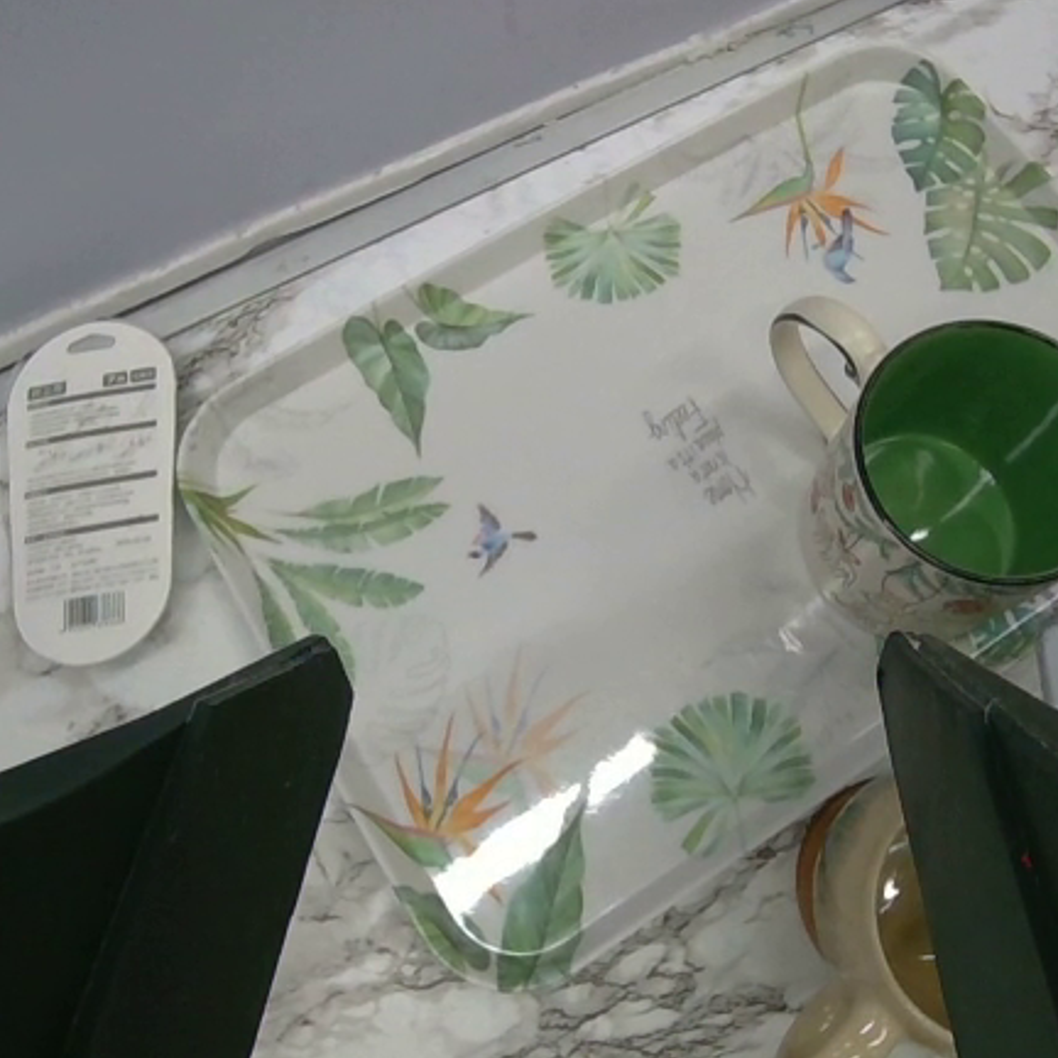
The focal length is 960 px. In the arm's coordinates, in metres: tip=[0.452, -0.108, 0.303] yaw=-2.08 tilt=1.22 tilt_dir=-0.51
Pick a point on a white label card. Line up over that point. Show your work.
White label card: at (86, 488)
Where the gripper would land: (630, 802)
Gap right in the image ≈ -0.248 m
Gap up in the image ≈ 0.136 m
Image right, in the arm's axes = (cos(yaw), sin(yaw)) = (cos(-2.08), sin(-2.08)) = (-0.487, -0.873)
Image up, in the arm's axes = (-sin(yaw), cos(yaw)) = (0.873, -0.487)
Move = gap right × image right + gap up × image up = -0.248 × (-0.487, -0.873) + 0.136 × (0.873, -0.487) = (0.240, 0.150) m
New position = tip + move = (0.452, -0.108) + (0.240, 0.150) = (0.692, 0.042) m
Length of the move = √(0.240² + 0.150²) = 0.283 m
Lined up before moving (within 0.02 m)? 0.283 ≥ 0.02, so no
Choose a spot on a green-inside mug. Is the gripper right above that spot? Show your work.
Green-inside mug: at (978, 464)
Where the gripper would land: (630, 802)
Gap right in the image ≈ 0.159 m
Gap up in the image ≈ 0.146 m
Image right, in the arm's axes = (cos(yaw), sin(yaw)) = (cos(-2.08), sin(-2.08)) = (-0.487, -0.873)
Image up, in the arm's axes = (-sin(yaw), cos(yaw)) = (0.873, -0.487)
Move = gap right × image right + gap up × image up = 0.159 × (-0.487, -0.873) + 0.146 × (0.873, -0.487) = (0.050, -0.210) m
New position = tip + move = (0.452, -0.108) + (0.050, -0.210) = (0.502, -0.318) m
Length of the move = √(0.050² + (-0.210)²) = 0.216 m
Lined up (within 0.02 m)? 0.216 ≥ 0.02, so no
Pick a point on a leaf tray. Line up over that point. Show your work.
Leaf tray: at (601, 476)
Where the gripper would land: (630, 802)
Gap right in the image ≈ -0.014 m
Gap up in the image ≈ 0.147 m
Image right, in the arm's axes = (cos(yaw), sin(yaw)) = (cos(-2.08), sin(-2.08)) = (-0.487, -0.873)
Image up, in the arm's axes = (-sin(yaw), cos(yaw)) = (0.873, -0.487)
Move = gap right × image right + gap up × image up = -0.014 × (-0.487, -0.873) + 0.147 × (0.873, -0.487) = (0.135, -0.059) m
New position = tip + move = (0.452, -0.108) + (0.135, -0.059) = (0.587, -0.167) m
Length of the move = √(0.135² + (-0.059)²) = 0.147 m
Lined up before moving (within 0.02 m)? 0.147 ≥ 0.02, so no
